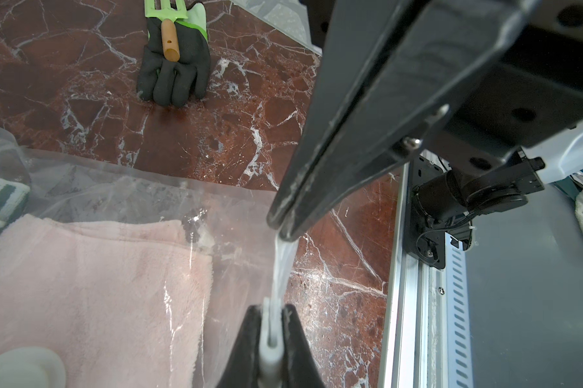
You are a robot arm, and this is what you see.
<question>Still short of the pink folded towel at pixel <79, 285> after the jaws advance 3 cm straight ahead?
A) No
B) Yes</question>
<answer>B) Yes</answer>
<question>how much distance between gripper fingers and the white slider clip at pixel <270, 356>
A) 2.8 cm
B) 1.4 cm</question>
<answer>A) 2.8 cm</answer>
<question>left/right distance from the fingertips to the pink folded towel at pixel <79, 285>
A) right by 16.0 cm
B) left by 16.0 cm</question>
<answer>B) left by 16.0 cm</answer>
